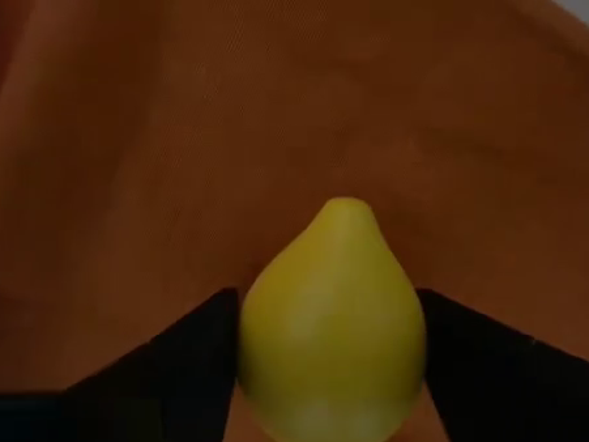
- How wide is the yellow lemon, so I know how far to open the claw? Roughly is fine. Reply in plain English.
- The yellow lemon: about 0.04 m.
